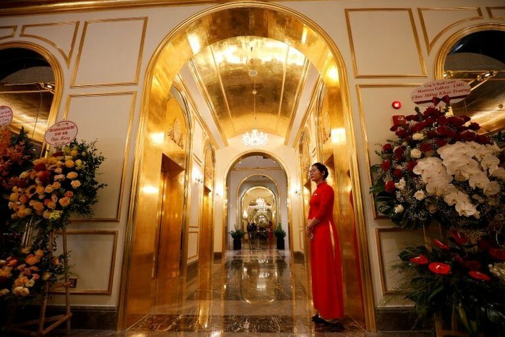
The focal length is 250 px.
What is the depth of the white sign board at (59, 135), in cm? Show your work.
Edge pixels: (45, 133), (77, 133)
True size ~ 32.5 cm
Size in the image = 77 - 45 = 32 px
Depth = focal length * true size / size in the image = 250 * 32.5 / 32 = 253.9 cm
